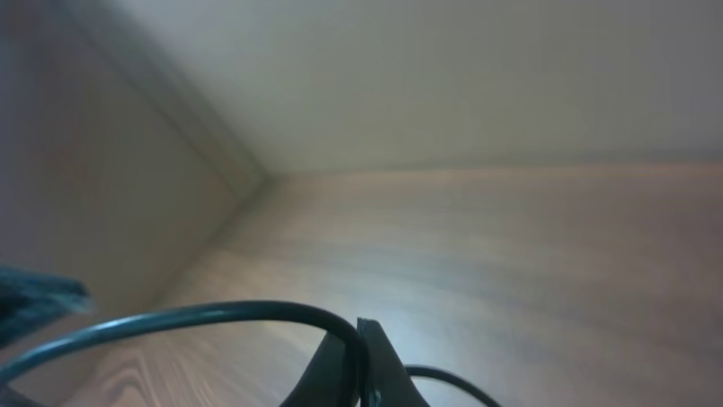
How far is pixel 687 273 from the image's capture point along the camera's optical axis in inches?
13.17

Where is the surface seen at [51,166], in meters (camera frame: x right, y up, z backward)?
(-0.665, 0.078, -0.787)

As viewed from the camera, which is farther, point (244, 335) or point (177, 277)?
point (177, 277)

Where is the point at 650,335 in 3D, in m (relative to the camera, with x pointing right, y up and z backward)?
(0.256, -0.116, -0.317)

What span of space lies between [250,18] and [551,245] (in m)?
0.609

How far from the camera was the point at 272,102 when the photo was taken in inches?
32.06

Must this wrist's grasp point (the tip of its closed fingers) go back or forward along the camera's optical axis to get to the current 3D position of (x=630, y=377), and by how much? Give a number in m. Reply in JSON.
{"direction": "forward", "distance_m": 0.209}

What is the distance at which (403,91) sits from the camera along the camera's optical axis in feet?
1.922

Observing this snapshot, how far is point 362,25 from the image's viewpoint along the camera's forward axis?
1.761 ft

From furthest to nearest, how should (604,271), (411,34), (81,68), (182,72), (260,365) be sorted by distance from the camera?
1. (182,72)
2. (81,68)
3. (260,365)
4. (411,34)
5. (604,271)

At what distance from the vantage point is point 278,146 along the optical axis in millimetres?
957

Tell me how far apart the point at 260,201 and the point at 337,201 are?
326 mm

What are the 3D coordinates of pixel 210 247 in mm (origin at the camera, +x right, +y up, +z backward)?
(-396, -119, -986)

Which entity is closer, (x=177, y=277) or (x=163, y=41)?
(x=163, y=41)

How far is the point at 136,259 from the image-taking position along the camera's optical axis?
89.3 centimetres

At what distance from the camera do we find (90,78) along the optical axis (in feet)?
2.709

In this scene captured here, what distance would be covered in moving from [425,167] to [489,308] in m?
0.333

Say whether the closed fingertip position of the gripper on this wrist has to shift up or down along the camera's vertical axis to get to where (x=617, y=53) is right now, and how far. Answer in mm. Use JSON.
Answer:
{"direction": "up", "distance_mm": 194}

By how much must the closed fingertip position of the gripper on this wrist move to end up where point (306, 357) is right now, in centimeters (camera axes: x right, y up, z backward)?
(-7.2, -18.4, -42.0)

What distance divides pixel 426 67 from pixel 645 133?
0.287 metres

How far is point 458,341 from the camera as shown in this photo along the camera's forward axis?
0.410 meters

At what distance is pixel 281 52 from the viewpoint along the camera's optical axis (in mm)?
677

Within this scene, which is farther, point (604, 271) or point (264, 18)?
point (264, 18)

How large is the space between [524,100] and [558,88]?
44mm

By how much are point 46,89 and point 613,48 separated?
102.3cm

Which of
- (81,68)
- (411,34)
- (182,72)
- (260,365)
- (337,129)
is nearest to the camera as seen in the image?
(411,34)

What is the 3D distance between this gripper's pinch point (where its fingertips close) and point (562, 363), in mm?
330
